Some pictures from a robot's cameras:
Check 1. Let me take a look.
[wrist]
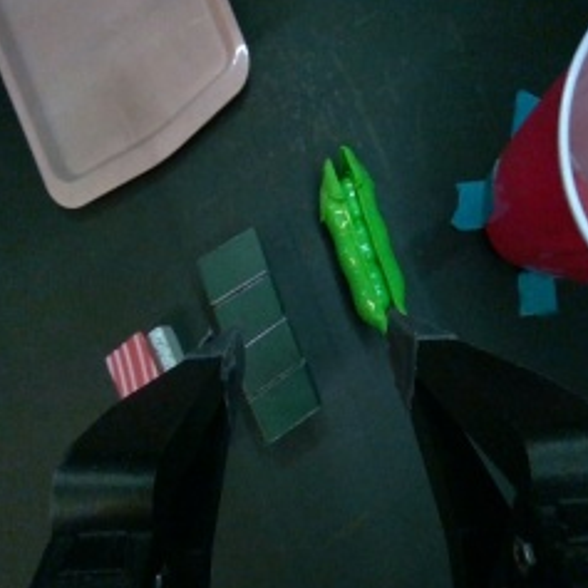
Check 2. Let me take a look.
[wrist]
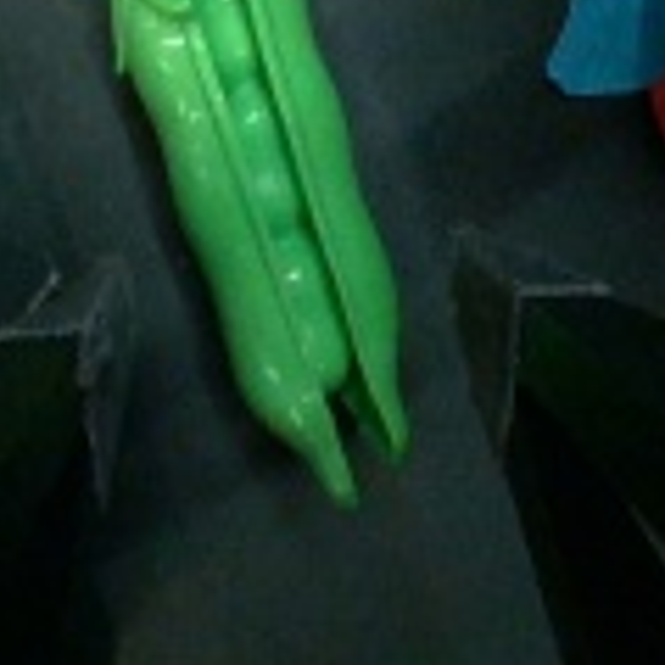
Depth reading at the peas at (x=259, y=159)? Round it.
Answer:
The depth is 14 cm.
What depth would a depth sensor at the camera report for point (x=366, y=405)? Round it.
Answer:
The depth is 15 cm.
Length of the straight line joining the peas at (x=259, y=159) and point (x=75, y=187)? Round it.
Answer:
That's roughly 4 cm.
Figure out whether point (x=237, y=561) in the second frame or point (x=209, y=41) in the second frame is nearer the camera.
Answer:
Looks like point (x=209, y=41) in the second frame.
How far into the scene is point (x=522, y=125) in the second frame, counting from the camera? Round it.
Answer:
Roughly 17 cm.
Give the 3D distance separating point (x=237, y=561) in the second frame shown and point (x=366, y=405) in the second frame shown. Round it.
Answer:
Somewhere around 4 cm.
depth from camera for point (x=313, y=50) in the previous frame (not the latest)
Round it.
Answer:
The camera is 26 cm from point (x=313, y=50) in the previous frame (not the latest).
